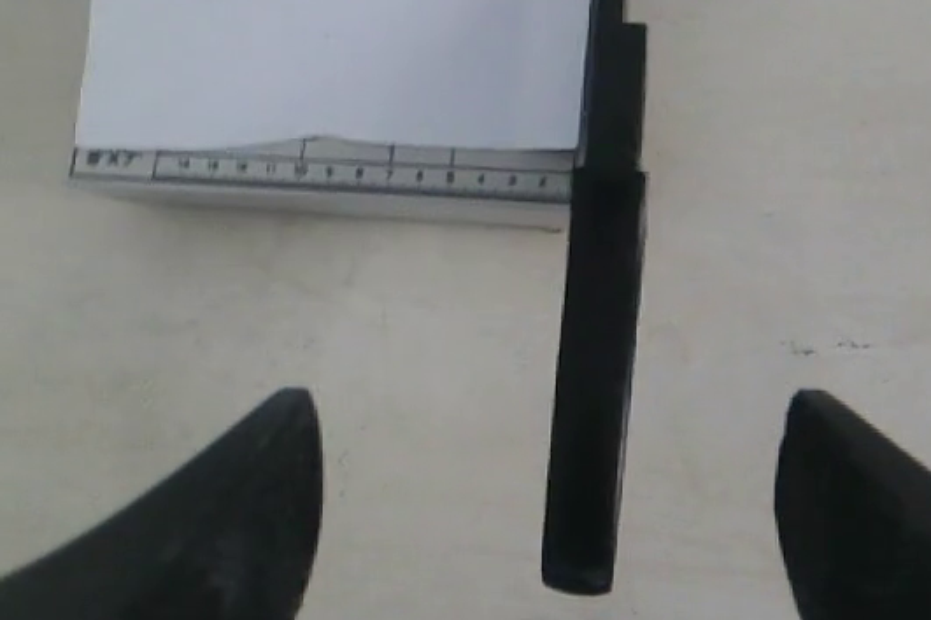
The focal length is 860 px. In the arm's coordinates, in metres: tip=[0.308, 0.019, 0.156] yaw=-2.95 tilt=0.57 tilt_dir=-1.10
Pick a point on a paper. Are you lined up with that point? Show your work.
Paper: pixel (383, 6)
Where the gripper would land: (633, 418)
Gap right in the picture ≈ -0.080 m
Gap up in the picture ≈ 0.134 m
Picture right, in the arm's axes = (cos(yaw), sin(yaw)) = (cos(-2.95), sin(-2.95)) = (-0.982, -0.190)
Picture up, in the arm's axes = (-sin(yaw), cos(yaw)) = (0.190, -0.982)
Move = gap right × picture right + gap up × picture up = -0.080 × (-0.982, -0.190) + 0.134 × (0.190, -0.982) = (0.104, -0.116) m
Goal = tip + move = (0.308, 0.019) + (0.104, -0.116) = (0.412, -0.097) m
Length of the move = √(0.104² + (-0.116)²) = 0.156 m
Lined up (within 0.02 m)? 0.156 ≥ 0.02, so no
